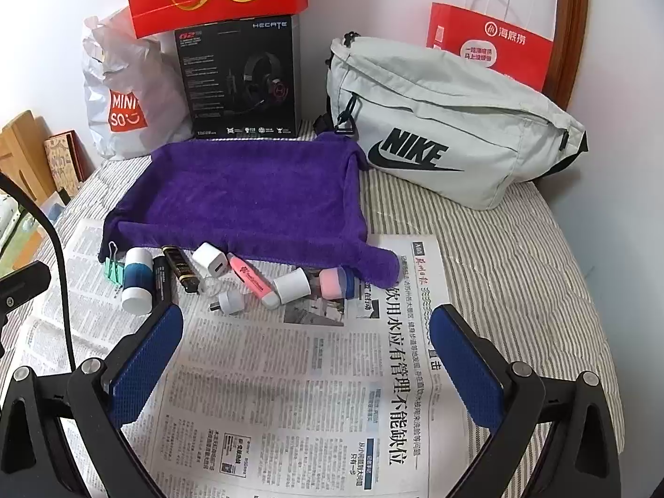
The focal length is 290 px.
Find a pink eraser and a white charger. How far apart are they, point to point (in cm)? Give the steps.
Pink eraser: pixel (330, 284), depth ≈ 28.7 cm
White charger: pixel (207, 257), depth ≈ 30.5 cm
Difference in the image plane ≈ 13.5 cm
Depth difference = 30.5 - 28.7 = 1.8 cm
Straight-line distance = sqrt(difference in the image plane^2 + depth difference^2) = sqrt(13.5^2 + 1.8^2) = 13.6 cm
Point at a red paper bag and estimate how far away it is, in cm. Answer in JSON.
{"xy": [498, 44], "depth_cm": 34.0}
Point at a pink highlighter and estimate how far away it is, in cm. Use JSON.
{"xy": [244, 272], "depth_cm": 30.7}
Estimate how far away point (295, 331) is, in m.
0.269
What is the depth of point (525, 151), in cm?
29.4
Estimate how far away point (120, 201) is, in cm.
36.1
